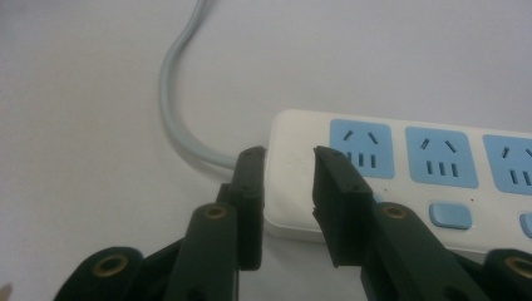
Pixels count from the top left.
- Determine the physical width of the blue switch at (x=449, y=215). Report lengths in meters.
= 0.012
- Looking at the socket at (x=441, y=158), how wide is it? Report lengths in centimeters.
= 3.3
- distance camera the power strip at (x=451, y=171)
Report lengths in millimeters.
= 141
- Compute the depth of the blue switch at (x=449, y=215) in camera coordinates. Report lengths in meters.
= 0.129
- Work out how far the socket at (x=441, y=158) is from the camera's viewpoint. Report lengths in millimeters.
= 145
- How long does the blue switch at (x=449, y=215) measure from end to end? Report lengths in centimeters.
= 1.9
